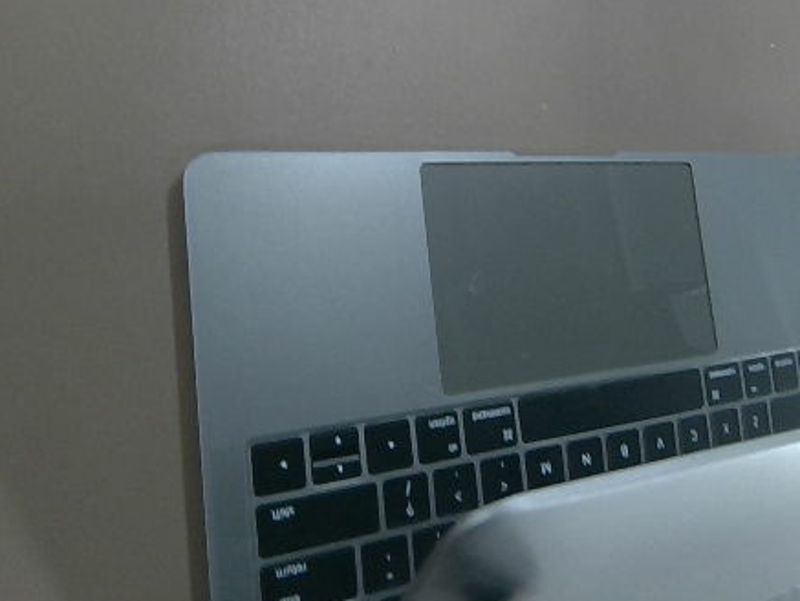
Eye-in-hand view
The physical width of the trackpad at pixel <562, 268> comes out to 8.5 centimeters.
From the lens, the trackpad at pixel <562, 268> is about 33.8 centimeters away.
